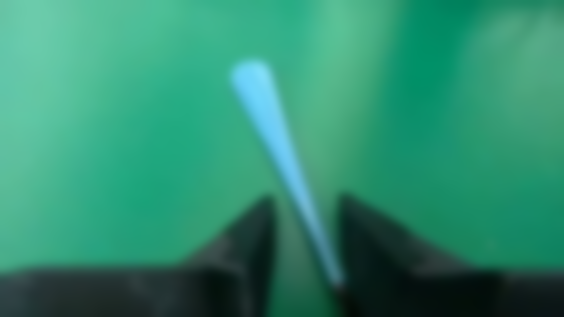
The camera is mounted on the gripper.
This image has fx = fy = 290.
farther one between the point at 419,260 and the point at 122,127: point at 122,127
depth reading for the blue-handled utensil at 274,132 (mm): 110
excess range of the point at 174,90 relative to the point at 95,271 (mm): 80
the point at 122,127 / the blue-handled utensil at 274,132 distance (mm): 59
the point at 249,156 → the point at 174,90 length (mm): 42
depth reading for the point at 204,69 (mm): 117
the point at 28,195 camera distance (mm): 102
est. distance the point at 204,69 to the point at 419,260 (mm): 103
